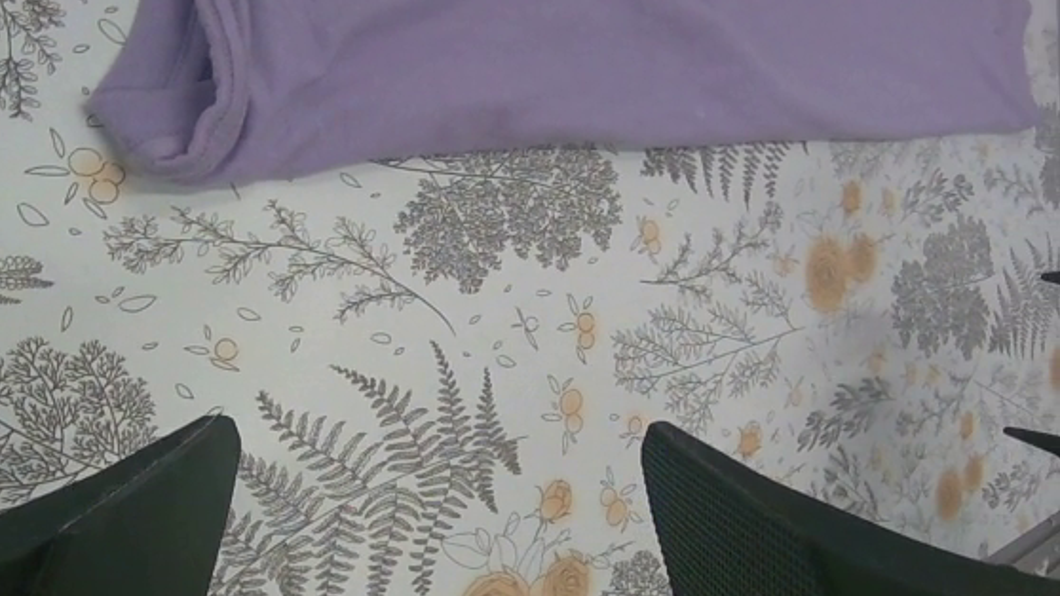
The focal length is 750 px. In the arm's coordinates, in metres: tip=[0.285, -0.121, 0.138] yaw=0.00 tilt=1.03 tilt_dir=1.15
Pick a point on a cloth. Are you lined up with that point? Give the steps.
Cloth: pixel (327, 25)
Going straight down, the gripper lands at: (234, 403)
Offset right in the picture ≈ 0.023 m
Offset up in the picture ≈ 0.128 m
Picture right, in the arm's axes = (cos(yaw), sin(yaw)) = (cos(0.00), sin(0.00)) = (1.000, 0.000)
Picture up, in the arm's axes = (-sin(yaw), cos(yaw)) = (0.000, 1.000)
Move = offset right · picture right + offset up · picture up = 0.023 · (1.000, 0.000) + 0.128 · (0.000, 1.000) = (0.023, 0.128) m
Goal = tip + move = (0.285, -0.121) + (0.023, 0.128) = (0.308, 0.007) m
Length of the move = √(0.023² + 0.128²) = 0.130 m
Lined up (within 0.02 m)? 0.130 ≥ 0.02, so no
